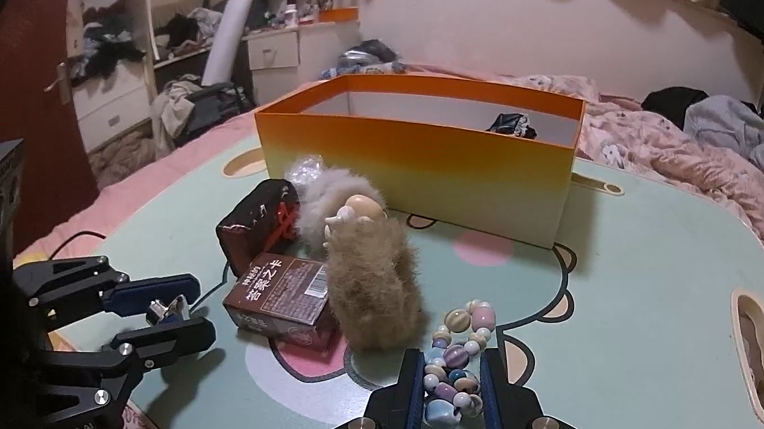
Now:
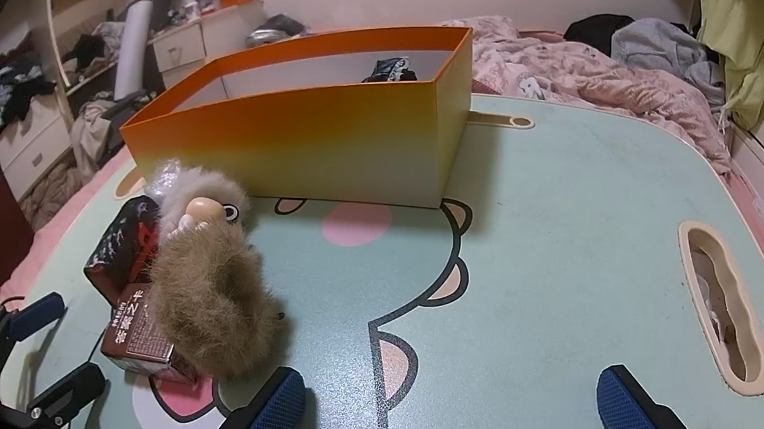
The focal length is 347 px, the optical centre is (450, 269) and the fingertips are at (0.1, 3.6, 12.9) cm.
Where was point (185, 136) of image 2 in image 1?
[316, 138]
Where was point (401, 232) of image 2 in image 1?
[521, 262]
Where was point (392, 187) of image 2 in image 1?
[517, 225]
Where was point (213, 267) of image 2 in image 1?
[394, 253]
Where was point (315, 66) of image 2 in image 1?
[439, 105]
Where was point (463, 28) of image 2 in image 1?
[577, 99]
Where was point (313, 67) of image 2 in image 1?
[437, 105]
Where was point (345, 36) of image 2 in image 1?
[468, 84]
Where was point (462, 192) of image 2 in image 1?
[568, 239]
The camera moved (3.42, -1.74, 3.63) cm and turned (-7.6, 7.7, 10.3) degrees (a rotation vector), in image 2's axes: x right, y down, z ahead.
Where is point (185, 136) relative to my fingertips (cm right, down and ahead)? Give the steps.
Same point in image 1: (316, 138)
Lens distortion: too large to triangulate
Depth by eye ≈ 15.0 cm
Right of the camera ≈ -15.8 cm
Down from the camera ≈ -7.9 cm
Offset = (right, down, depth) - fingertips = (-15.8, -7.9, 15.0) - (0.1, 3.6, 12.9) = (-15.9, -11.5, 2.1) cm
Between the fingers? no
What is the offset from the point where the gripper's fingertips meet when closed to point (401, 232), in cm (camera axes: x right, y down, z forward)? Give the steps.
Same point in image 1: (521, 262)
Lens distortion: small
With the camera's turn undone = (521, 262) rotated by (7.6, -7.7, -10.3) degrees = (468, 208)
Shift in x = 468 - 401 = 67 px
Pixels from centre = 468 - 450 = 18 px
Depth = (focal length * move right - pixels from centre * move ahead) / shift = (347 * 3.42 - 18 * 3.63) / 67 = (1186.74 - 65.34) / 67 = 1121.4 / 67 = 16.7 cm
Right of the camera = (x - centre x) * depth / focal length = (401 - 450) * 16.7 / 347 = -2.4 cm
Down from the camera = (y - centre y) * depth / focal length = (232 - 269) * 16.7 / 347 = -1.8 cm
Offset = (right, down, depth) - fingertips = (-2.4, -1.8, 16.7) - (0.1, 3.6, 12.9) = (-2.5, -5.4, 3.8) cm
Between the fingers? no
